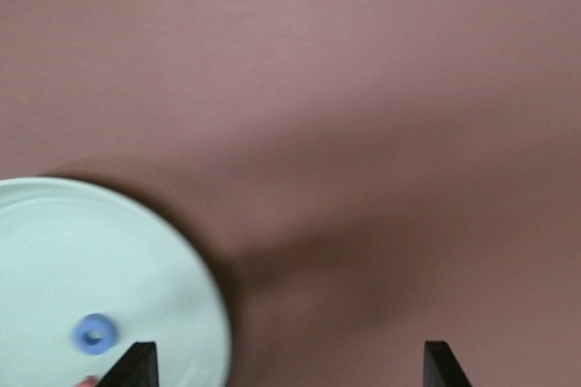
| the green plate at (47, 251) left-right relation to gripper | left |
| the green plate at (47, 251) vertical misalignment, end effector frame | up 1 cm |
